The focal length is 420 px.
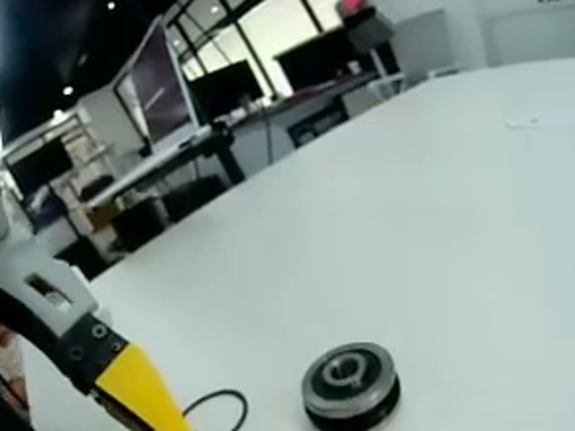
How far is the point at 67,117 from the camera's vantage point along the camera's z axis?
177.12 inches

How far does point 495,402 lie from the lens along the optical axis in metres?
0.14

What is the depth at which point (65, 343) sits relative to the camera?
126mm

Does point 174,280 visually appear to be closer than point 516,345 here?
No

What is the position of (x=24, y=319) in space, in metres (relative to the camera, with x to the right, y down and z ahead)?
(-0.101, 0.038, 0.135)

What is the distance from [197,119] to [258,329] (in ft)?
1.77

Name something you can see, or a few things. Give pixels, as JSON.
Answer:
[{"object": "black rubber ring", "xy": [237, 402]}]

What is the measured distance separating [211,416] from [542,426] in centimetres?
16.3

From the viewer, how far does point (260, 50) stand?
3.84 metres

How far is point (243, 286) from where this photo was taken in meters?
0.34

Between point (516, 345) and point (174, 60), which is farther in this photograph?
point (174, 60)

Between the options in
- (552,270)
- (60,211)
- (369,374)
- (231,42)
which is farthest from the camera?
(231,42)

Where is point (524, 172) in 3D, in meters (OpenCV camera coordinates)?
(0.214, -0.048, 0.331)

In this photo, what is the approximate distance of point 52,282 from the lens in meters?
0.14

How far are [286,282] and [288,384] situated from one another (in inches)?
4.61

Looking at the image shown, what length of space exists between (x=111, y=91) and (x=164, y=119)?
4.57 metres

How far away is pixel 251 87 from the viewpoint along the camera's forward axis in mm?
2685

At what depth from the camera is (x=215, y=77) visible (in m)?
2.54
